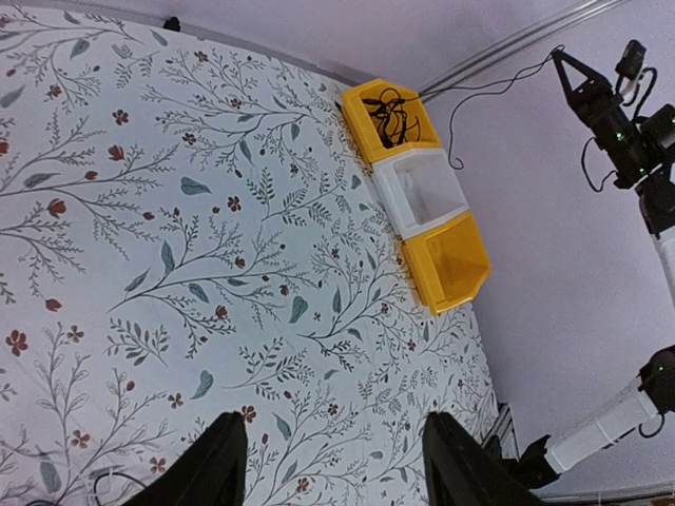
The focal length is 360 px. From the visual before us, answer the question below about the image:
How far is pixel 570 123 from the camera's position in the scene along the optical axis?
57.6cm

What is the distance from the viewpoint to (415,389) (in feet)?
1.537

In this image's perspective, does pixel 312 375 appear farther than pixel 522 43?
No

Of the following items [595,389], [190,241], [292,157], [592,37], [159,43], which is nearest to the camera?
[190,241]

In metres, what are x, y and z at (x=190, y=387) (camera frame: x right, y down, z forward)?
(-0.116, 0.112, 0.259)

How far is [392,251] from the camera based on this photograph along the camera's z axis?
1.733ft

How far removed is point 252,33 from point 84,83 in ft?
0.906

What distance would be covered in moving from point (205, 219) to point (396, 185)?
291 mm

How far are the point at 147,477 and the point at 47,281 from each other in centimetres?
16.0

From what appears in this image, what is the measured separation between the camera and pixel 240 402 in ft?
0.938

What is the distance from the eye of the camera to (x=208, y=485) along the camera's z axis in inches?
2.65

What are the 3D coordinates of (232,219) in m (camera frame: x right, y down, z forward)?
(-0.099, -0.027, 0.340)

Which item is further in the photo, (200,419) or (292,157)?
(292,157)

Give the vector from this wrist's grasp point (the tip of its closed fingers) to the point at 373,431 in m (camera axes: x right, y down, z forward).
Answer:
(0.047, 0.166, 0.294)

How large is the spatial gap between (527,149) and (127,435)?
77.4 cm

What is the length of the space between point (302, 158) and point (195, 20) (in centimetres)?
24.1

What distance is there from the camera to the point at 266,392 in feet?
1.008

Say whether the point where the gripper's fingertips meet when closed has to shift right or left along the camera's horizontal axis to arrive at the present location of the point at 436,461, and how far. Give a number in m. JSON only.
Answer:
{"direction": "right", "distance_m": 0.028}

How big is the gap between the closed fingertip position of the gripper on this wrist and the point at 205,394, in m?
0.213

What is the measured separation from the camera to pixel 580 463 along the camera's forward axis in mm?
580

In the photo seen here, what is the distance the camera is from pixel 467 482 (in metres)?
0.063

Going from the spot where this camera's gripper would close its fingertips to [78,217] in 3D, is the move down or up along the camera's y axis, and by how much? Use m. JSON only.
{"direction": "up", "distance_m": 0.075}

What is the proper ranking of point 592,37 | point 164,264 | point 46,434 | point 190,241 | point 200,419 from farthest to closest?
point 592,37
point 190,241
point 164,264
point 200,419
point 46,434

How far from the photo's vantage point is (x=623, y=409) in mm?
363

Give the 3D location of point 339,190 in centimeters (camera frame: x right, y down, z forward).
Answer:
(0.6, -7.7, 47.9)

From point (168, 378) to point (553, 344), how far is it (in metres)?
0.712

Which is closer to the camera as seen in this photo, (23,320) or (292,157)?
(23,320)
